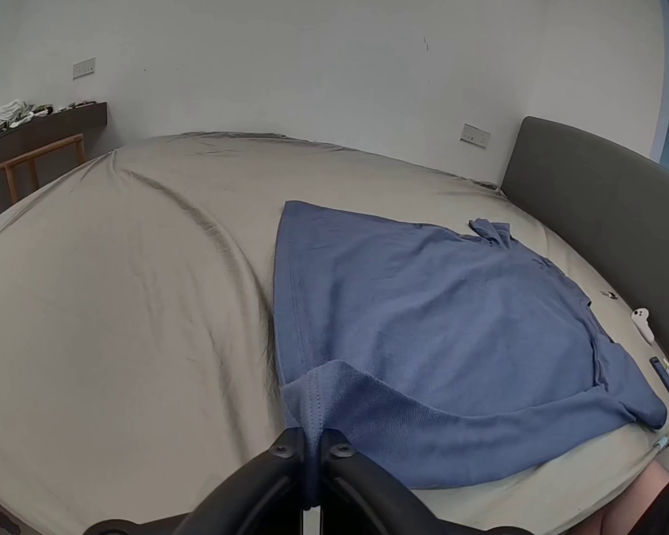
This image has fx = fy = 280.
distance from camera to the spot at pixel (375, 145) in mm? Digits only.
1358
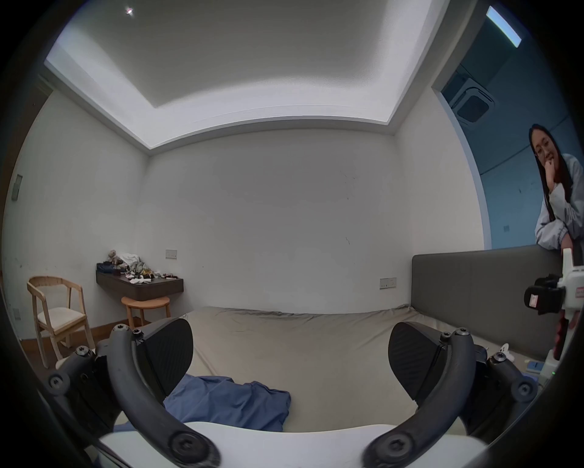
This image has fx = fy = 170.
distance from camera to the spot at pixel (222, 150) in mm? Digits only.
1693
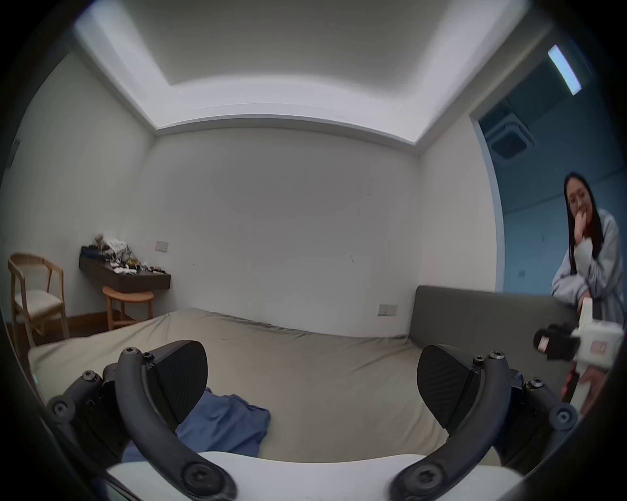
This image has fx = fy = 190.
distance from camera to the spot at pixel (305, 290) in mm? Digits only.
1474
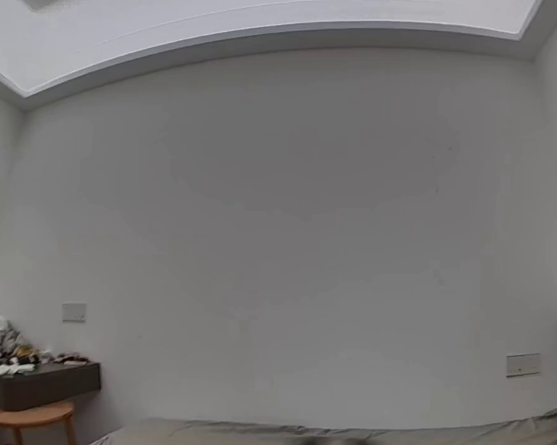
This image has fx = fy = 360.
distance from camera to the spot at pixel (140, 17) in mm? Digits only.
1897
